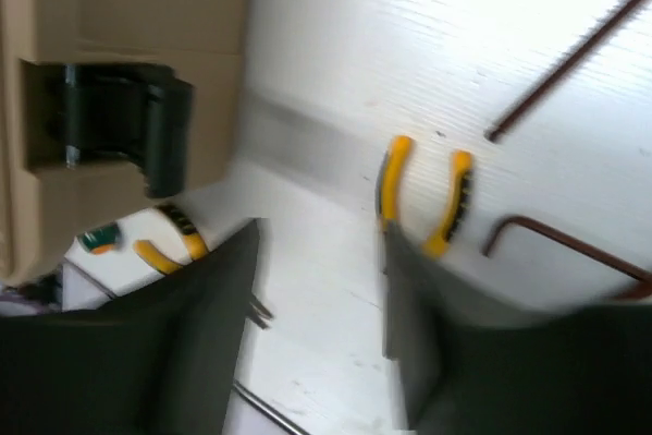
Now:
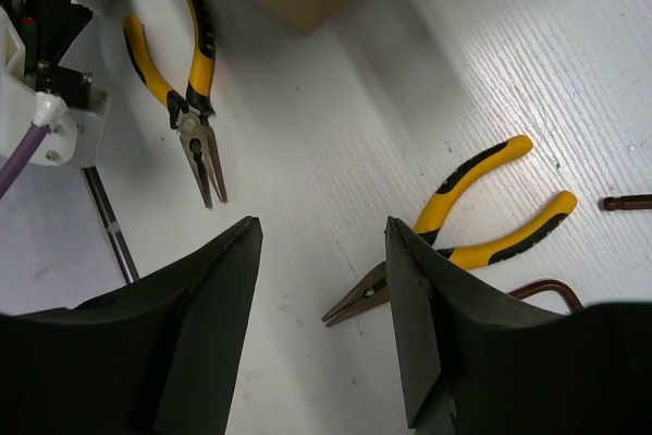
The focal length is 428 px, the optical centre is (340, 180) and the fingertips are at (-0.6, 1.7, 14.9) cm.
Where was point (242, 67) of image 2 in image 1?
[217, 222]
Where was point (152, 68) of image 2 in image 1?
[166, 260]
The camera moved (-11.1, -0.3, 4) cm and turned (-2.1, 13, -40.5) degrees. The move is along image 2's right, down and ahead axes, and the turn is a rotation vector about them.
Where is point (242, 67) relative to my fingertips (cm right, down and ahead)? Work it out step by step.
Same point in image 1: (217, 222)
Lens distortion: small
Corrected for the turn = (217, 222) rotated by (2.1, -13, 40.5) degrees = (119, 77)
Shift in x = 119 - 242 = -123 px
Pixels from centre = 119 - 340 = -221 px
Depth = (focal length · move right - pixels from centre · move ahead) / shift = (428 · (-11.1) - (-221) · 4) / (-123) = (-4750.8 - (-884)) / (-123) = -3866.8 / (-123) = 31.4 cm
Right of the camera = (x - centre x) · depth / focal length = (242 - 340) · 31.4 / 428 = -7.2 cm
Down from the camera = (y - centre y) · depth / focal length = (67 - 180) · 31.4 / 428 = -8.3 cm
From the fingertips = (right, down, depth) - fingertips = (-7.2, -8.3, 31.4) - (-0.6, 1.7, 14.9) = (-6.6, -10.0, 16.5) cm
Between the fingers? no
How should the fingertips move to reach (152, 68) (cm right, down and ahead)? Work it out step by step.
Same point in image 1: (166, 260)
Lens distortion: small
Corrected for the turn = (166, 260) rotated by (2.1, -13, 40.5) degrees = (40, 69)
Shift in x = 40 - 152 = -112 px
Pixels from centre = 40 - 340 = -300 px
Depth = (focal length · move right - pixels from centre · move ahead) / shift = (428 · (-11.1) - (-300) · 4) / (-112) = (-4750.8 - (-1200)) / (-112) = -3550.8 / (-112) = 31.7 cm
Right of the camera = (x - centre x) · depth / focal length = (152 - 340) · 31.7 / 428 = -13.9 cm
Down from the camera = (y - centre y) · depth / focal length = (68 - 180) · 31.7 / 428 = -8.3 cm
From the fingertips = (right, down, depth) - fingertips = (-13.9, -8.3, 31.7) - (-0.6, 1.7, 14.9) = (-13.3, -10.0, 16.8) cm
Between the fingers? no
